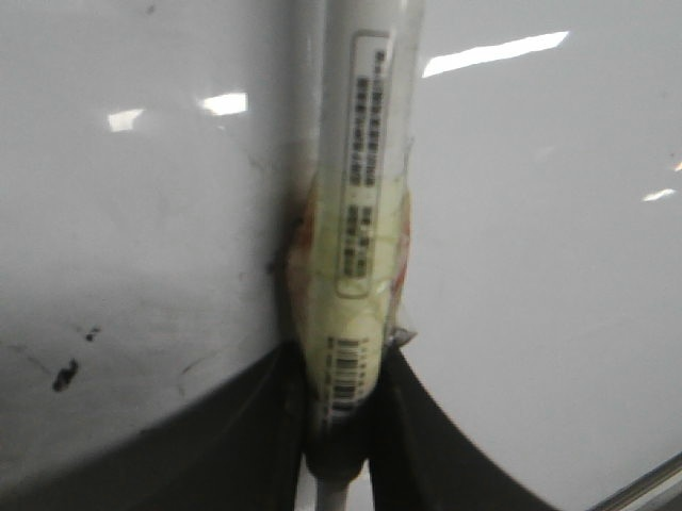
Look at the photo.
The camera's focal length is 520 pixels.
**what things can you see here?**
a pale tube-like object with dark markings, something reddish behind it, dark shapes near the bottom, a shiny whitish surface

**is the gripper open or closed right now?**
hard to tell, it's mostly hidden

**camera to the spot at <357, 257> distance pls**
Estimated at 8.1 cm.

**For the spot at <269, 252> and the spot at <258, 439>, whose distance to the camera is larger?**
Looks like the spot at <269, 252>.

**Checking: how far is the spot at <71, 256> from the spot at <357, 257>?**
Around 5.1 cm.

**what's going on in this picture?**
a blurry close-up shows a long pale tube-like object with dark printed markings in front of a shiny whitish surface with some dark smudges.

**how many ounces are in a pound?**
16 ounces

